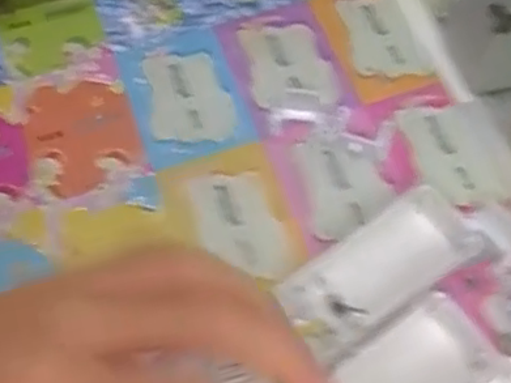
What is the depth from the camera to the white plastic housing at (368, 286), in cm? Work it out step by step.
Edge pixels: (296, 329), (456, 211)
True size across the line of sight ~ 10.3 cm
Size in the image = sqrt((456 - 296)**2 + (329 - 211)**2) = 199 px
Focal length ~ 760 px
Depth = focal length * true size / size in the image = 760 * 10.3 / 199 = 39.3 cm
